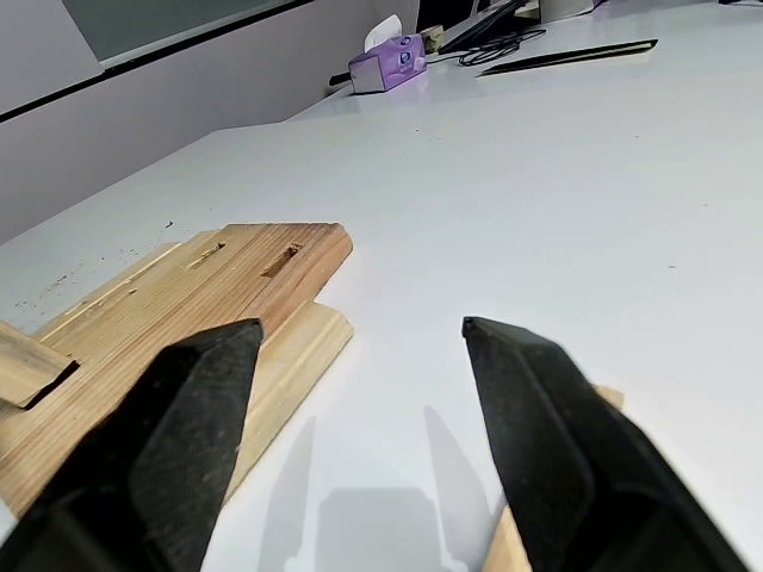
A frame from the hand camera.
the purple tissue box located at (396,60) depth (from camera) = 665 mm.
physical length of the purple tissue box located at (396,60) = 147 mm.
